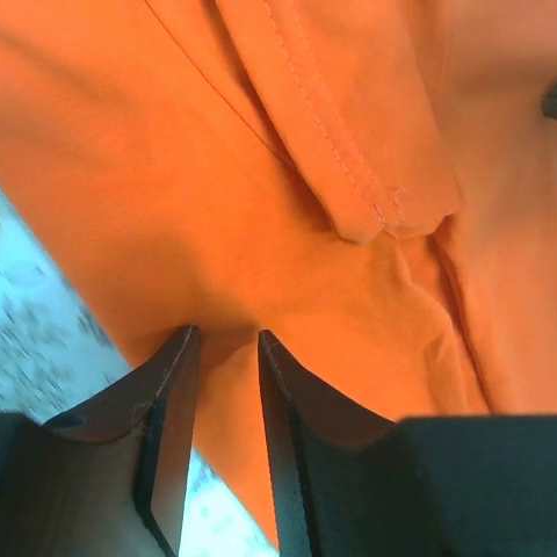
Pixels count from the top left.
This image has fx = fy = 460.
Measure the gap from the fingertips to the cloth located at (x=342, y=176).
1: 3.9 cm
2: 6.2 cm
2: 6.2 cm
